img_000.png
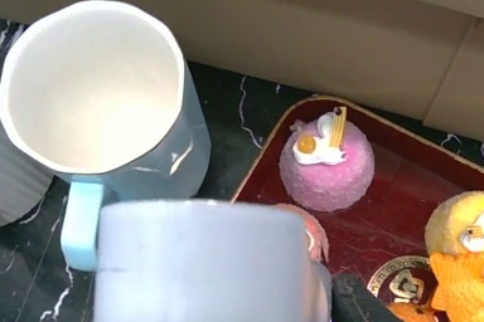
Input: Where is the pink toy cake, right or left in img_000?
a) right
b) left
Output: a) right
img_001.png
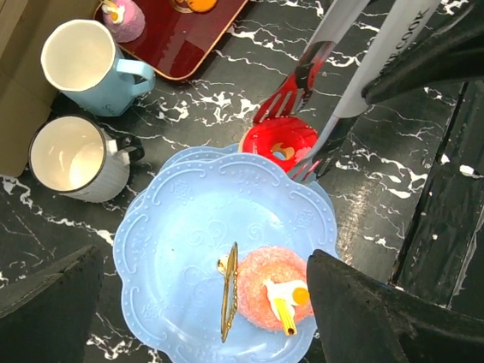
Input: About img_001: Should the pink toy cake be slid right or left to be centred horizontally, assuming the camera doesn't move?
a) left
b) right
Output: b) right
